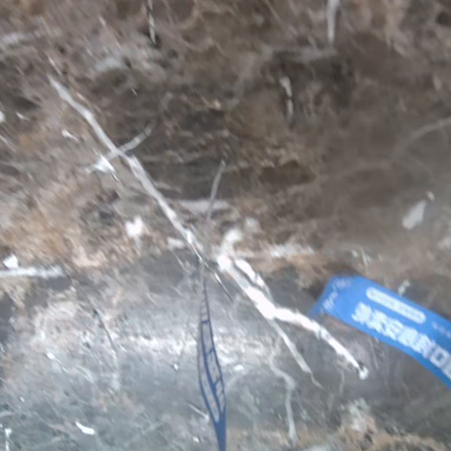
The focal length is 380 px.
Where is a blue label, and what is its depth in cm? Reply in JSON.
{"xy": [400, 333], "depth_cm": 16.3}
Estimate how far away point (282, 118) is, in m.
0.144
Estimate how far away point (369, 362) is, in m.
0.169
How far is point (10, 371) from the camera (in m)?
0.192
